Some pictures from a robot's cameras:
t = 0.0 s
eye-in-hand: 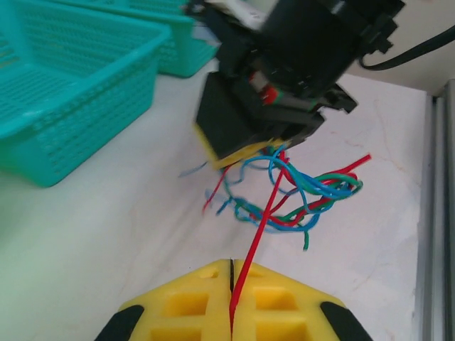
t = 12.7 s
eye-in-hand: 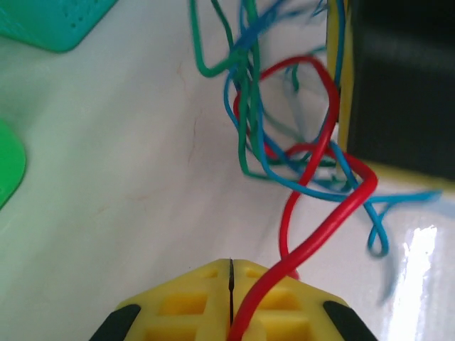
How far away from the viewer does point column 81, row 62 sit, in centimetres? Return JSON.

{"estimate_cm": 23.3}

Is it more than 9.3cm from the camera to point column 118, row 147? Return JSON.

{"estimate": true}

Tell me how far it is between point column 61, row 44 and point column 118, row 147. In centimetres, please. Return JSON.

{"estimate_cm": 11.3}

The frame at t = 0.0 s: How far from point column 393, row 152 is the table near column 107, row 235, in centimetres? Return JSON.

{"estimate_cm": 34.5}

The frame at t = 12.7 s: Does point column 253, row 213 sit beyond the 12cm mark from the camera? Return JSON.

{"estimate": true}

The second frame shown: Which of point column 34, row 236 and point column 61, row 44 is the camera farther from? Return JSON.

{"estimate": "point column 61, row 44"}

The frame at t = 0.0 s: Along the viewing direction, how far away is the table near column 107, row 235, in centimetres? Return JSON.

{"estimate_cm": 26.7}

